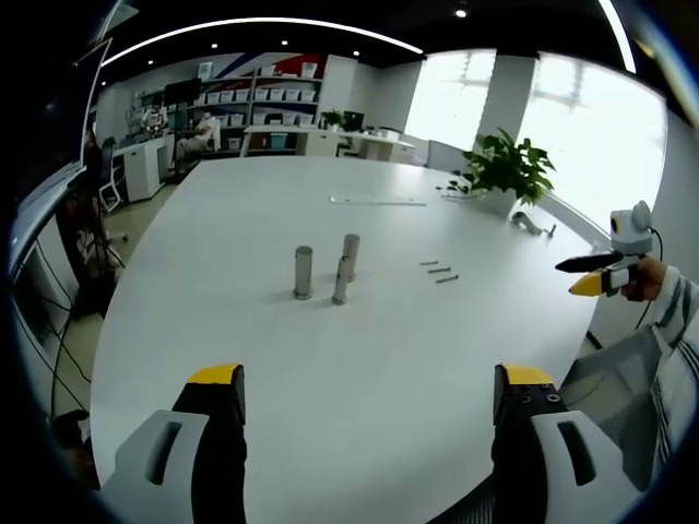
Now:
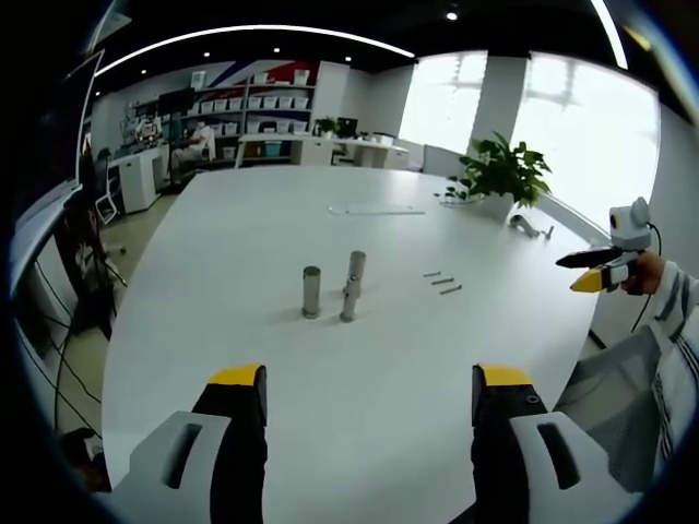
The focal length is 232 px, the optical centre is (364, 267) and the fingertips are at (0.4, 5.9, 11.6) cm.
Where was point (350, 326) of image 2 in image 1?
[341, 310]
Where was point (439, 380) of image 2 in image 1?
[433, 371]
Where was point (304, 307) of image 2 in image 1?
[295, 288]
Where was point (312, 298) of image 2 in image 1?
[304, 279]
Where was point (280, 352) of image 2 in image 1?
[269, 334]
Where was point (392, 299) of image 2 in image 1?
[386, 285]
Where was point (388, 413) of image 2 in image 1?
[377, 401]
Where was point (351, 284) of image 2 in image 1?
[342, 264]
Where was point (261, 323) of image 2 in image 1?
[252, 304]
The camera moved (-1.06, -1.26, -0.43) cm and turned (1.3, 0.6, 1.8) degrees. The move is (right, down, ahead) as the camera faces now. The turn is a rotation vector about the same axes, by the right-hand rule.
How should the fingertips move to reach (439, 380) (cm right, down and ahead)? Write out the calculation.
Same point in image 1: (433, 371)
Lens distortion: too large to triangulate
Depth by eye ≈ 22.9 cm
Right of the camera ≈ 8.4 cm
Down from the camera ≈ 12.7 cm
Offset = (right, down, depth) - fingertips = (8.4, 12.7, 22.9) - (0.4, 5.9, 11.6) = (8.0, 6.8, 11.3) cm
Is that point where the fingertips would close? no
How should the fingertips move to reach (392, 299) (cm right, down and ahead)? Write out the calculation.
Same point in image 1: (386, 285)
Lens distortion: small
Without the rotation = (386, 285) rotated by (-1.3, -0.6, -1.8) degrees = (384, 290)
Parallax in y = 290 - 299 = -9 px, too small to triangulate
Depth by eye ≈ 33.1 cm
Right of the camera = (x - centre x) · depth / focal length = (392 - 364) · 33.1 / 232 = 4.0 cm
Down from the camera = (y - centre y) · depth / focal length = (299 - 267) · 33.1 / 232 = 4.6 cm
Offset = (right, down, depth) - fingertips = (4.0, 4.6, 33.1) - (0.4, 5.9, 11.6) = (3.6, -1.3, 21.5) cm
Is that point where the fingertips would close? no
